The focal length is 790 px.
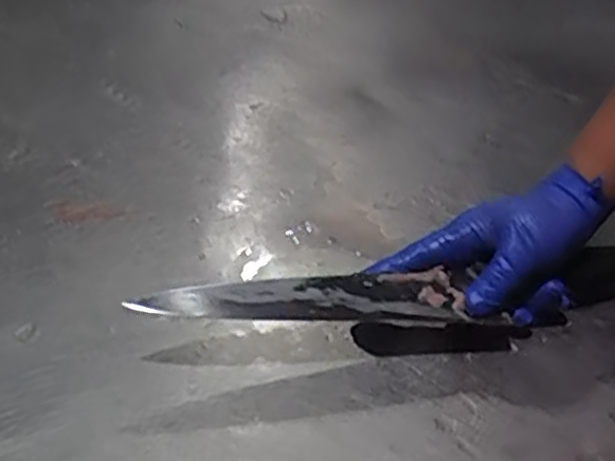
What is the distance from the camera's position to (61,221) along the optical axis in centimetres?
62.2

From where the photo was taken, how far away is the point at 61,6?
901mm

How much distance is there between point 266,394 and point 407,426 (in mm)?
88

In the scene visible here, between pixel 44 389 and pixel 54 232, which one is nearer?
pixel 44 389

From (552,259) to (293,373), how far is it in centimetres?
18.6

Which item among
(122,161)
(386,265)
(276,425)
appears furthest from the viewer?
(122,161)

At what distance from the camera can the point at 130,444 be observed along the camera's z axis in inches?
18.22

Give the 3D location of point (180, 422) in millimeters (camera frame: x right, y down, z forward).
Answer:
(-75, 114, 474)

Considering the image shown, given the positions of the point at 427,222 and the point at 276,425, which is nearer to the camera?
the point at 276,425

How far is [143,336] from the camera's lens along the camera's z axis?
528 mm

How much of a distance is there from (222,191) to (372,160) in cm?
13.3

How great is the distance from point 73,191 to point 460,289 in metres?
0.324

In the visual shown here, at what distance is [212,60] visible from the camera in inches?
32.20

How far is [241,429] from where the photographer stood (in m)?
0.469

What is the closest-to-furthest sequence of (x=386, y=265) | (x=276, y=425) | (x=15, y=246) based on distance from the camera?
(x=276, y=425) → (x=386, y=265) → (x=15, y=246)

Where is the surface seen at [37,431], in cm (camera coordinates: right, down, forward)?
(-15.8, 11.8, 47.2)

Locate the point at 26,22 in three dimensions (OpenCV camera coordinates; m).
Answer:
(-0.314, -0.233, 0.902)

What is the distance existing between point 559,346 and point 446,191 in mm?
178

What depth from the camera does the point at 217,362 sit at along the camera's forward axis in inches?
20.09

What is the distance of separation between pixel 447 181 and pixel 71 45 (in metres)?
0.450

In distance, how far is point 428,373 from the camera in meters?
0.510

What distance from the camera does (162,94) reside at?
2.550 ft

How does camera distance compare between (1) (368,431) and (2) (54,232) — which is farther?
(2) (54,232)
